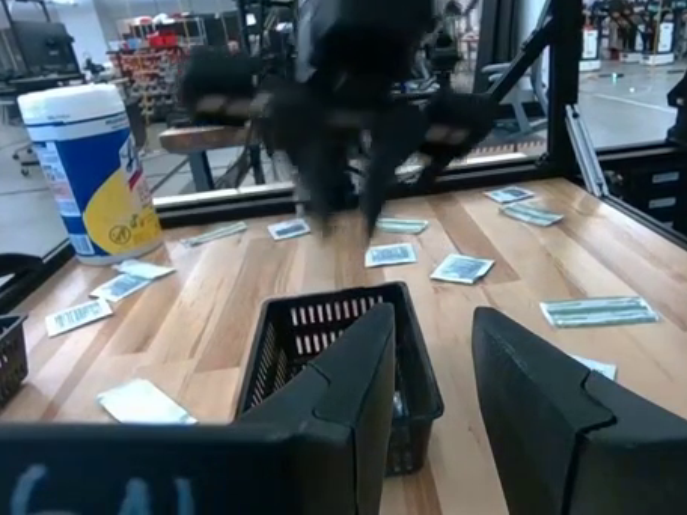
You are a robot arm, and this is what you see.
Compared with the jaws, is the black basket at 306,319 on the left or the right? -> left
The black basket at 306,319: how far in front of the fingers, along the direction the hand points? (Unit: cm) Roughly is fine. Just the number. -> 25
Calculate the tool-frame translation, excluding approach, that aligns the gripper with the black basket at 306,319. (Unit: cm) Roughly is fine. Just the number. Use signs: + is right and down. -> [-8, 13]
